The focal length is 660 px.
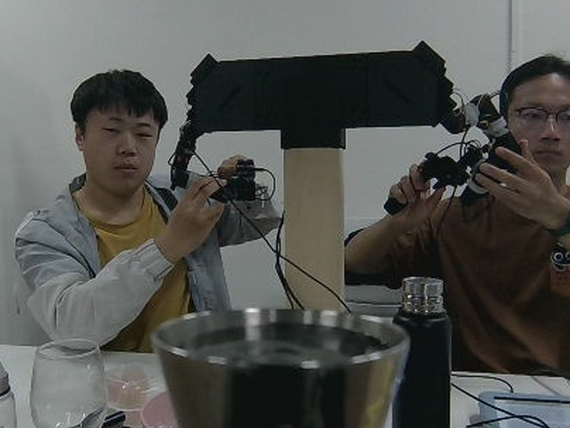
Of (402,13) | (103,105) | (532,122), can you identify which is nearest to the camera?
(103,105)

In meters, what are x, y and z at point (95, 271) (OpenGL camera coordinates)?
(-0.388, -0.119, -1.314)

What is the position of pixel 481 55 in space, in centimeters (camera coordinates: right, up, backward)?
(67.3, 54.4, -234.1)

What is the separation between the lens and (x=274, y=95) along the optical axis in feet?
3.593

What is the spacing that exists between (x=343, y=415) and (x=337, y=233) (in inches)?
38.34

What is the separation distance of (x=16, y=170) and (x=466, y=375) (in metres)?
2.015

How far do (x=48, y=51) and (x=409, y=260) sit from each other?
1.674 meters

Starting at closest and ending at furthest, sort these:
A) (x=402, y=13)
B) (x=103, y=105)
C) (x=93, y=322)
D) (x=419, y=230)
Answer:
1. (x=93, y=322)
2. (x=103, y=105)
3. (x=419, y=230)
4. (x=402, y=13)

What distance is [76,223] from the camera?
1.332 metres

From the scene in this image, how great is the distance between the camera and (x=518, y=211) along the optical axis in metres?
1.165

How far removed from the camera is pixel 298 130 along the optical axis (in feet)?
3.598

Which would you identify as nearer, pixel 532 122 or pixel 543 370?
pixel 543 370

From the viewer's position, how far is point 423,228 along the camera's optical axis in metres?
1.582

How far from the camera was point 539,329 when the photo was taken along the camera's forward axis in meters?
1.450

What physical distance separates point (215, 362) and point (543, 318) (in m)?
1.418

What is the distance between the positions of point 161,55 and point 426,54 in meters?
1.593

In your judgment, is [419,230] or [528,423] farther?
[419,230]

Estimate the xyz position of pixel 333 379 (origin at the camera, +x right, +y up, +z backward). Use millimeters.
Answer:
(11, -39, -157)

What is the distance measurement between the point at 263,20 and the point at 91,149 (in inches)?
50.14

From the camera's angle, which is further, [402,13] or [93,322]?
[402,13]

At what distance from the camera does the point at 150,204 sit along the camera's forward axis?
1.448m

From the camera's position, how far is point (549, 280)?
1.437m

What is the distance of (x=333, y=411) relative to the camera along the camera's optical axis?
0.512 feet
